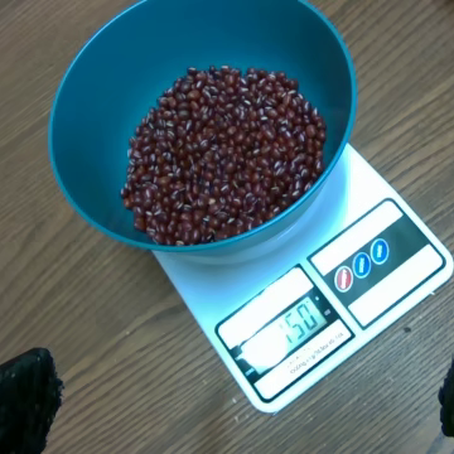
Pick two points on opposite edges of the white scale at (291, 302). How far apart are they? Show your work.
Physical size: about 15.2 cm
Edge pixels: (208, 337), (406, 205)
Size in pixels = sqrt((406 - 208)^2 + (337 - 205)^2) = 238 px
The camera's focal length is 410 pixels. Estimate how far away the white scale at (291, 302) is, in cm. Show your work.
Distance = focal length * physical size / size in pixels = 410 * 15.2 / 238 = 26.2 cm
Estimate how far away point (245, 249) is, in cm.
23.1
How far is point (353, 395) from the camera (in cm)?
24.9
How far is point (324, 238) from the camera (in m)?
0.263
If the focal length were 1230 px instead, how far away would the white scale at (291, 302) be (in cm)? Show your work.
Distance = focal length * physical size / size in pixels = 1230 * 15.2 / 238 = 78.6 cm
